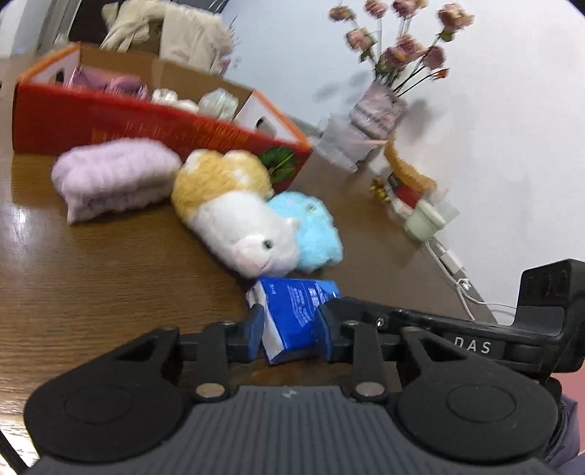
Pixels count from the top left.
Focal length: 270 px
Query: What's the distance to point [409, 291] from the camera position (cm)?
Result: 35.2 centimetres.
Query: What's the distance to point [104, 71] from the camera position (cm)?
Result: 27.6 centimetres.
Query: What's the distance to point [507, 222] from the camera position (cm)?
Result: 51.1 centimetres.
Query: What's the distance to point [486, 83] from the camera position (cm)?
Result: 51.1 centimetres.
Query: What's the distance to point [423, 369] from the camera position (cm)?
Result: 6.4 centimetres.
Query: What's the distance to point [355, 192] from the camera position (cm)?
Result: 52.8 centimetres.
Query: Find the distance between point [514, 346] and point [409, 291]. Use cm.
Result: 26.8 centimetres.
